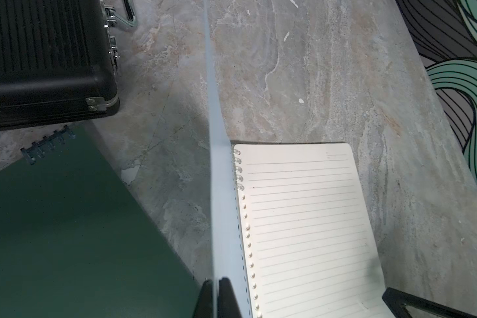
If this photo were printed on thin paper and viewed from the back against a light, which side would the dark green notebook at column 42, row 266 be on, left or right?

right

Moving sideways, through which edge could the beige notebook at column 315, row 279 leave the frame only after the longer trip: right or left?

left

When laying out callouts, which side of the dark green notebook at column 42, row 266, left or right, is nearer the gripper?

right

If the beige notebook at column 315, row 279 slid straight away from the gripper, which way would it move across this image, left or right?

right

